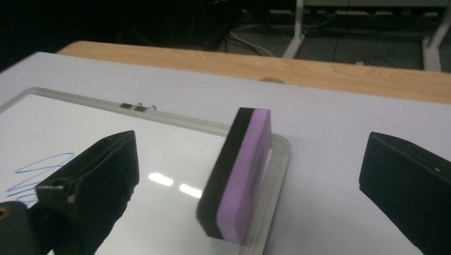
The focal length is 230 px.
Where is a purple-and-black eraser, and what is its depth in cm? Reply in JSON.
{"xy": [239, 175], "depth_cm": 16.4}
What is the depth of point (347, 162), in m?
0.224
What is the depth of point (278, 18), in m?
1.884
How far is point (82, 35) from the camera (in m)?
1.210
